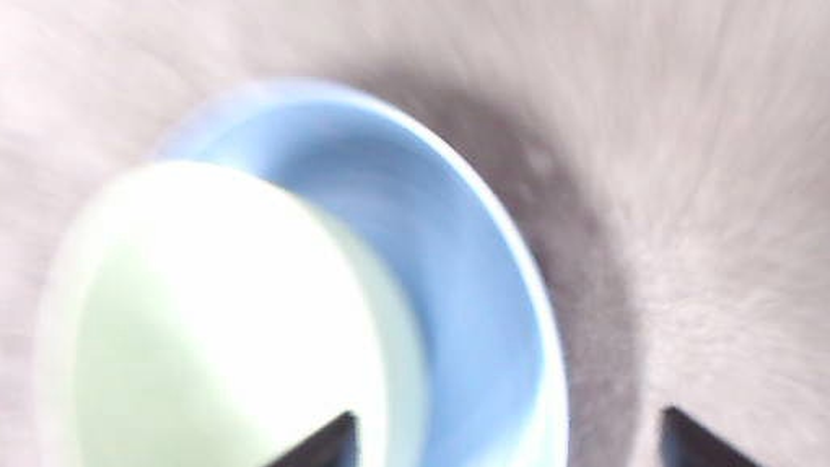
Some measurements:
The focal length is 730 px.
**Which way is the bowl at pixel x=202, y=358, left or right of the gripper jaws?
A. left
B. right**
A.

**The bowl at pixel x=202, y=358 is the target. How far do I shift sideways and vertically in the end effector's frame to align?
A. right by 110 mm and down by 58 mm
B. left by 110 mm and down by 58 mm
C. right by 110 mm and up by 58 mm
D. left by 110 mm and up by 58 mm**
B.

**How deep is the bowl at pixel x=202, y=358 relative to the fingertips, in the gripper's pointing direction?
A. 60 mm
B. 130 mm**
B.

